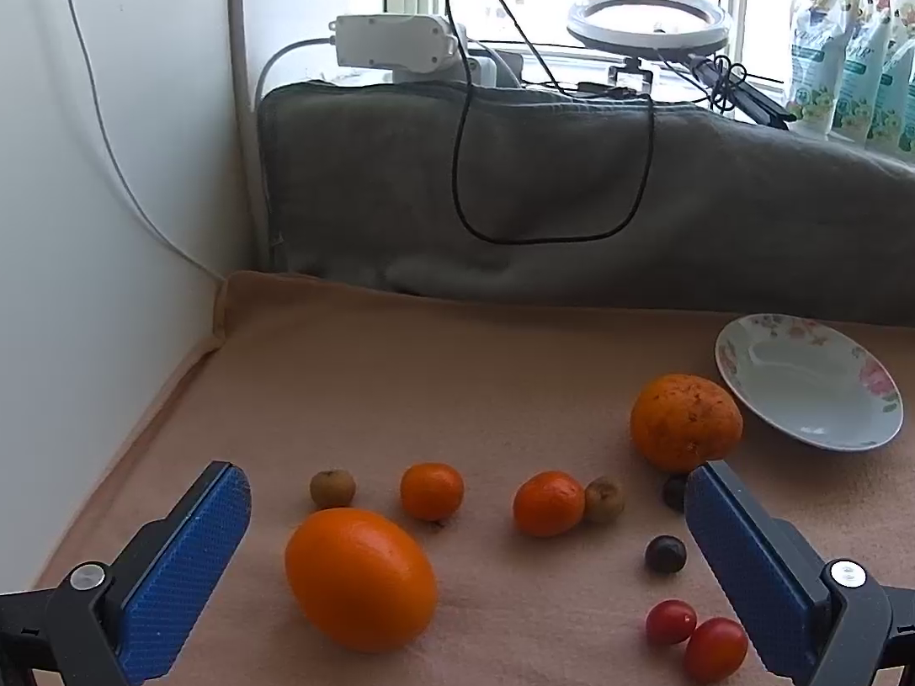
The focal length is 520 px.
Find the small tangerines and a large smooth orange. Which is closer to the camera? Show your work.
Small tangerines: at (431, 490), depth ≈ 27.9 cm
Large smooth orange: at (360, 579), depth ≈ 19.8 cm
Comparison: 19.8 < 27.9
Closer to the camera: large smooth orange
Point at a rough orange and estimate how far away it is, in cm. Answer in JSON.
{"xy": [686, 422], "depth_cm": 29.0}
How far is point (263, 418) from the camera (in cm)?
35.1
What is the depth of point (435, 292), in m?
0.469
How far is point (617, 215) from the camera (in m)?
0.413
